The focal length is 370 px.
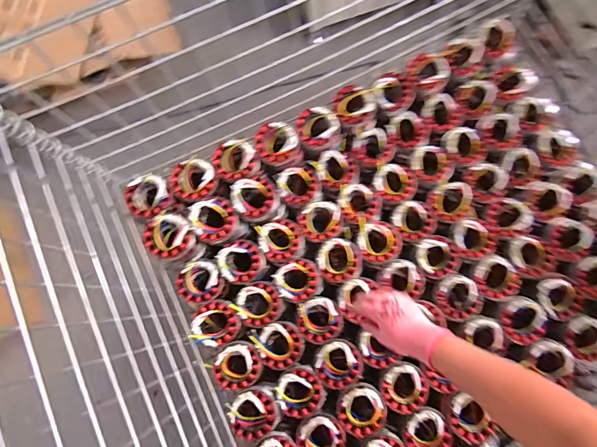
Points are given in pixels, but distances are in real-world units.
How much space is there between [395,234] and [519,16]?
58.4cm

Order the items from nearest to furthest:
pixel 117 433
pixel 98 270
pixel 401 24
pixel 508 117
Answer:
pixel 117 433
pixel 98 270
pixel 401 24
pixel 508 117

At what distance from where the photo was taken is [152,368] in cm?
54.6

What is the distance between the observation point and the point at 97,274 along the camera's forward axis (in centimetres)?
53.5

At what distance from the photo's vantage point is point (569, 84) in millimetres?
742

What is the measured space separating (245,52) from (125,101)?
0.616 feet

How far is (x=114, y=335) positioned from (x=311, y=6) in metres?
0.543

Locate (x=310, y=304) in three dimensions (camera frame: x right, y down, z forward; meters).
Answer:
(0.024, 0.154, 0.696)

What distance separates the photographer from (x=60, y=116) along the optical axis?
51.9 cm

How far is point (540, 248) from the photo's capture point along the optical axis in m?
0.691

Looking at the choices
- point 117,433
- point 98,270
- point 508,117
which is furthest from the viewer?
point 508,117

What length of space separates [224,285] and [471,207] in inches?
21.32

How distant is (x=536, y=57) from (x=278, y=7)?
0.639m

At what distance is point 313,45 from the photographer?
623 millimetres

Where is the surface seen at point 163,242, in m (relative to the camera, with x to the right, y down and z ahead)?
(-0.257, 0.036, 0.736)

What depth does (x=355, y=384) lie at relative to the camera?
67.1 cm

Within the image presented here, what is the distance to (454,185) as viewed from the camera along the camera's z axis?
2.444 ft

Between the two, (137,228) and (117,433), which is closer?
(117,433)

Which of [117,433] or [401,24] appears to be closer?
[117,433]

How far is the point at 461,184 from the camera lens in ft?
2.429

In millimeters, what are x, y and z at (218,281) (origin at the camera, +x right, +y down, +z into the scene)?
(-154, 114, 738)

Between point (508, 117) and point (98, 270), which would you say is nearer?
point (98, 270)

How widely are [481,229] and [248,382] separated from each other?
0.550 meters
